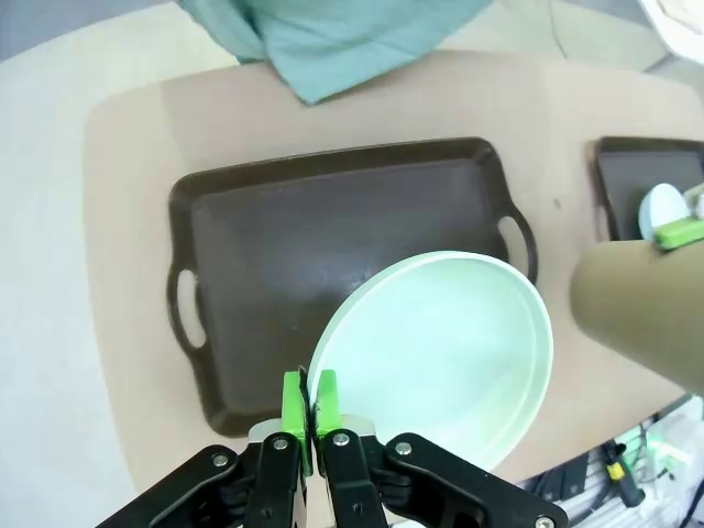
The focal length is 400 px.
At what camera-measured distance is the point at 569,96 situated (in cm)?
51.1

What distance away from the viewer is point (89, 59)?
128.4 centimetres

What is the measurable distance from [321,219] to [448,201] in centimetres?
15.3

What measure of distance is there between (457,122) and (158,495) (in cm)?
50.9

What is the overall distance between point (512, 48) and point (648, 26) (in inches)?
56.24

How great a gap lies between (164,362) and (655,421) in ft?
3.08

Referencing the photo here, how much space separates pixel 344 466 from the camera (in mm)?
91

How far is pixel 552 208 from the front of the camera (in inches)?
19.10

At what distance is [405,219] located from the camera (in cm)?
45.4

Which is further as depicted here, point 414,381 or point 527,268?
point 527,268

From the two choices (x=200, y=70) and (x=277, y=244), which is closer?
(x=277, y=244)

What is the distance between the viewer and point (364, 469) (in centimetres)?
9.0

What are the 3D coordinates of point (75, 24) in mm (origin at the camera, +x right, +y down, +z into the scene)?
(-1245, -1149, 1289)

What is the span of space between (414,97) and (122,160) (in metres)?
0.38

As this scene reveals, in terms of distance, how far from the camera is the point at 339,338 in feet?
0.52

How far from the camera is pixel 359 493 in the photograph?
0.266 ft

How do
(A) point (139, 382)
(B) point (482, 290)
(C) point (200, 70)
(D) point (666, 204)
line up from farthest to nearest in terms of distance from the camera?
(C) point (200, 70), (D) point (666, 204), (A) point (139, 382), (B) point (482, 290)

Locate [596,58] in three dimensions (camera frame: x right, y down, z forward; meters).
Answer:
(1.326, -1.117, 1.580)

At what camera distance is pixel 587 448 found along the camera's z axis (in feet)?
1.51

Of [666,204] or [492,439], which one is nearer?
[492,439]

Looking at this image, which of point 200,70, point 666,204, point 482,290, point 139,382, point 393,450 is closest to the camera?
point 393,450

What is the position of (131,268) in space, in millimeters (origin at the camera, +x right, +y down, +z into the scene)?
(-245, -4, 418)

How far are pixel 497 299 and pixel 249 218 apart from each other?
0.33 metres
